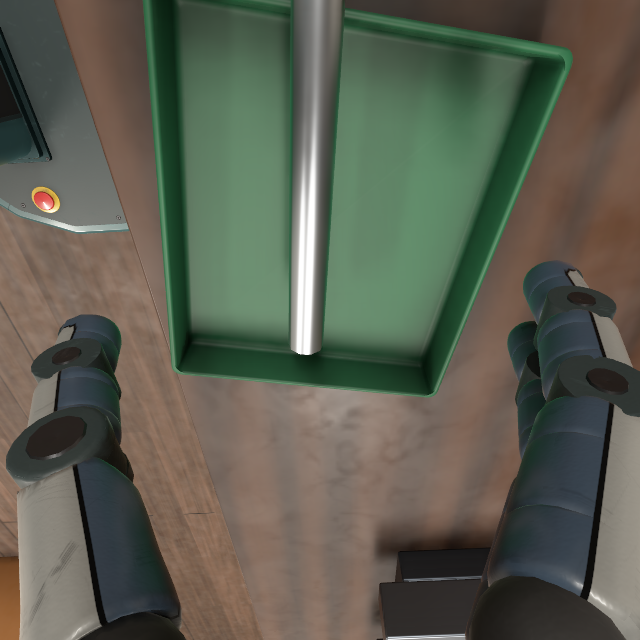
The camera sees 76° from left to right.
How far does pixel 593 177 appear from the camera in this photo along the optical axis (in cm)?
18.5

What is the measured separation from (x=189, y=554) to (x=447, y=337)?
2139mm

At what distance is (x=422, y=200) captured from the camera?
18.5cm

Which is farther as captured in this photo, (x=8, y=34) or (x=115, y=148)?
(x=8, y=34)

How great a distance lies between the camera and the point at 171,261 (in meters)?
0.177

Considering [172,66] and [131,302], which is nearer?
[172,66]

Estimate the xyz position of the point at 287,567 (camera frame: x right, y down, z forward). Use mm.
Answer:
(-30, 230, 379)

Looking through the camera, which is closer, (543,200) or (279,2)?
(279,2)

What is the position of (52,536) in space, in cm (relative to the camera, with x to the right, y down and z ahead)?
(-3.9, 3.2, 5.9)

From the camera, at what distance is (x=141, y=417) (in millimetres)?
1403

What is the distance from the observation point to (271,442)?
28.2cm

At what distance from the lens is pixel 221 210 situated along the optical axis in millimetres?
186

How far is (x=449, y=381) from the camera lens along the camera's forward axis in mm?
252

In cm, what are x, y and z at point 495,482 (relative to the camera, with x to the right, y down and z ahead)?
(13.4, 12.4, 31.1)

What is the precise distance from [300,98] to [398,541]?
1.168 feet

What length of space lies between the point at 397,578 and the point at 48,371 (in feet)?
1.259

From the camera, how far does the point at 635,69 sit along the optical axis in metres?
0.161

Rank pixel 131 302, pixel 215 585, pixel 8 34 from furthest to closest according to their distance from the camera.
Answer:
pixel 215 585
pixel 131 302
pixel 8 34

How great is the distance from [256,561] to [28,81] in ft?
2.497

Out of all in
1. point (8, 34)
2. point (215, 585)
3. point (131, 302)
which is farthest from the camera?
point (215, 585)

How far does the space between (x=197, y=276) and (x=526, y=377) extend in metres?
0.157

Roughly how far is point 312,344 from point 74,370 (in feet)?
0.337

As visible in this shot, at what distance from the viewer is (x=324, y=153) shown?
0.137 meters
